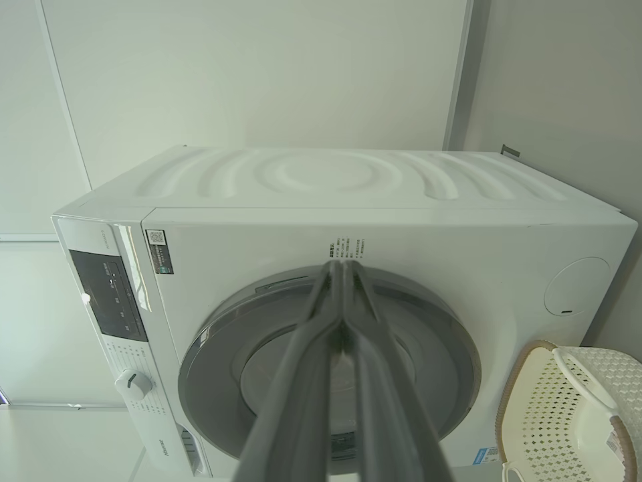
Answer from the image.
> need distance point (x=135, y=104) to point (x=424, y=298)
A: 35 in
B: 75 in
A
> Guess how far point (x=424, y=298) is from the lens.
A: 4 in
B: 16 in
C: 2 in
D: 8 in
B
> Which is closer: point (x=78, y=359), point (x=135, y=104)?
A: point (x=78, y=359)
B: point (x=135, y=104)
B
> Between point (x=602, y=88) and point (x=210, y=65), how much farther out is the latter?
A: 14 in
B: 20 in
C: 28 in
A
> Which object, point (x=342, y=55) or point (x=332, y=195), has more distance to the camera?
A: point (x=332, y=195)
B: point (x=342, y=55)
B
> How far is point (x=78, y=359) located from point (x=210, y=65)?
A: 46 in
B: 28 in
A
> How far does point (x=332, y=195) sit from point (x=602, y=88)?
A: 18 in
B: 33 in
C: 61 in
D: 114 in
A
